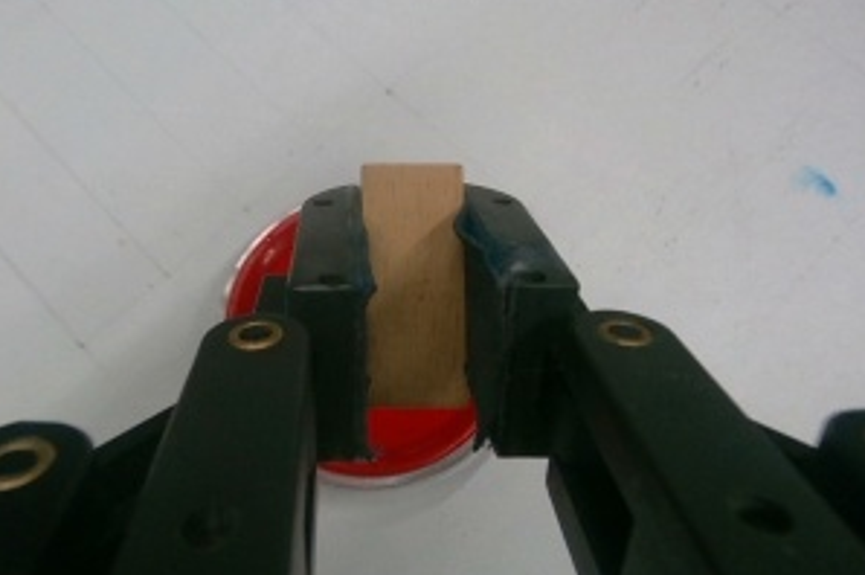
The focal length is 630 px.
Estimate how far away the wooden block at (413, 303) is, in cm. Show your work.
Actual size ≈ 3.8 cm
Opposite edges: (411, 166), (415, 404)
Size in pixels = √((415 − 411)² + (404 − 166)²) = 238 px
Distance = focal length × actual size ÷ size in pixels = 630 × 3.8 ÷ 238 = 10.1 cm
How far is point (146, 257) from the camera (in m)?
0.183
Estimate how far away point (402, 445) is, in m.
0.155
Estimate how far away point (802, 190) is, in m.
0.195
